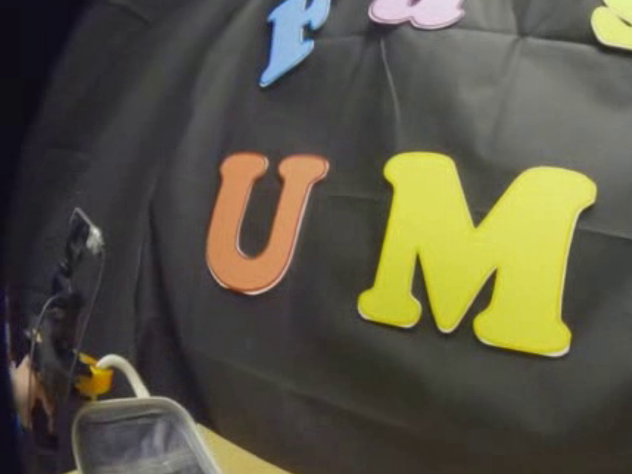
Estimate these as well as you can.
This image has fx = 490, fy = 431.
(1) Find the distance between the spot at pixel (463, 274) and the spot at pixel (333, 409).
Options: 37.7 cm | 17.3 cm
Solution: 37.7 cm
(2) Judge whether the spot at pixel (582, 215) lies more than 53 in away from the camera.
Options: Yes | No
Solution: No
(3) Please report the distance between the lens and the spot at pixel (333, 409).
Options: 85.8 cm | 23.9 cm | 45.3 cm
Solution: 85.8 cm
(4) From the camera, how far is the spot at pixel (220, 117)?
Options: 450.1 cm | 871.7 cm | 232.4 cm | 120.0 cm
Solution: 120.0 cm
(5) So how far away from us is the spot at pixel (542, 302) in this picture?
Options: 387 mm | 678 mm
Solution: 678 mm
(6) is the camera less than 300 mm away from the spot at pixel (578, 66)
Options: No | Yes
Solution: No
